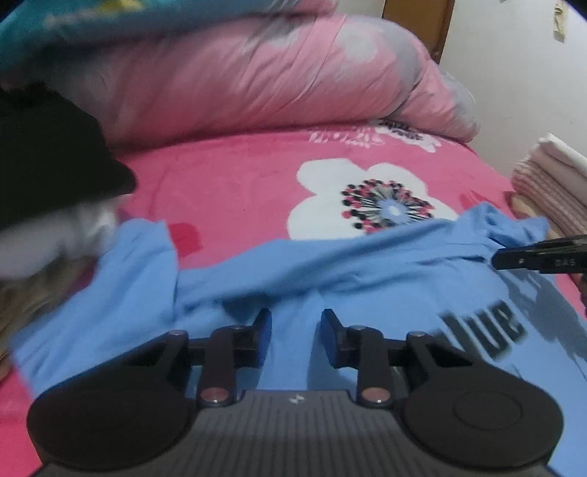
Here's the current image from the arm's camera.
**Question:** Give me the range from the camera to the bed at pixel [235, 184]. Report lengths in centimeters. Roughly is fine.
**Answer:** 28

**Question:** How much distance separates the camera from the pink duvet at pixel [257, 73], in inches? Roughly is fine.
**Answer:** 12

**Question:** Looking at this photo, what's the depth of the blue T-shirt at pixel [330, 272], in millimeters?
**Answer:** 180

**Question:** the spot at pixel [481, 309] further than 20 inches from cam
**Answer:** no

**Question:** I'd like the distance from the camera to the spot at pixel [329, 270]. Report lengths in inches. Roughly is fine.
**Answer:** 7

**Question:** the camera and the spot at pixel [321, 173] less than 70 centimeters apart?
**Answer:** yes

